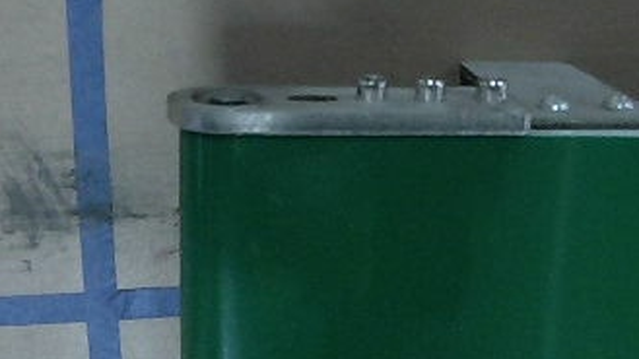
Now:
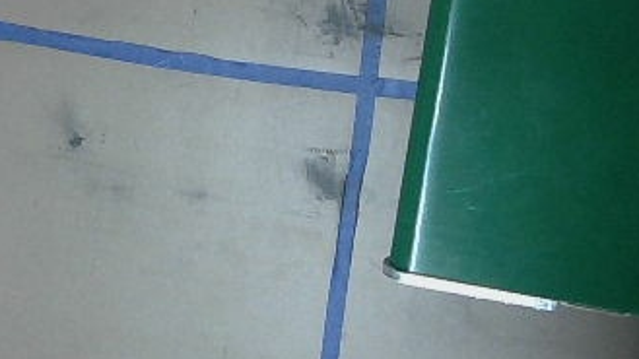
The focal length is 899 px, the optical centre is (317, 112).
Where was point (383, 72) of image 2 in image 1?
[125, 280]
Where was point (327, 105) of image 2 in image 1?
[37, 349]
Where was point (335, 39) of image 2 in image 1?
[29, 240]
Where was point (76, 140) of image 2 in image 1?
out of view
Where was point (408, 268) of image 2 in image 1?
out of view
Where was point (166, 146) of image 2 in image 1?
out of view
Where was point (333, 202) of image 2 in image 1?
out of view
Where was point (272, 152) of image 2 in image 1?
out of view
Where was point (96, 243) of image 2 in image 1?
out of view
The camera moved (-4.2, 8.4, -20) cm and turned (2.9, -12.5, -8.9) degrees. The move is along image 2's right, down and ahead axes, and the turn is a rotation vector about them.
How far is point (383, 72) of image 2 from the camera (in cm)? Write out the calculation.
In image 1: (125, 280)
Lens distortion: small
With the camera's turn undone = (125, 280) rotated by (-2.9, 12.5, 8.9) degrees = (296, 306)
Disparity in y = 306 - 72 = 234 px
Pixels from centre = 306 - 112 = 194 px
Depth = (focal length × move down - pixels from centre × move ahead) / disparity = (899 × 8.4 - 194 × (-20)) / 234 = (7551.6 - (-3880)) / 234 = 11431.6 / 234 = 48.9 cm
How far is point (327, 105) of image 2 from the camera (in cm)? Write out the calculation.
In image 1: (37, 349)
Lens distortion: small
With the camera's turn undone = (37, 349) rotated by (-2.9, 12.5, 8.9) degrees = (203, 356)
Disparity in y = 356 - 105 = 251 px
Pixels from centre = 356 - 112 = 244 px
Depth = (focal length × move down - pixels from centre × move ahead) / disparity = (899 × 8.4 - 244 × (-20)) / 251 = (7551.6 - (-4880)) / 251 = 12431.6 / 251 = 49.5 cm
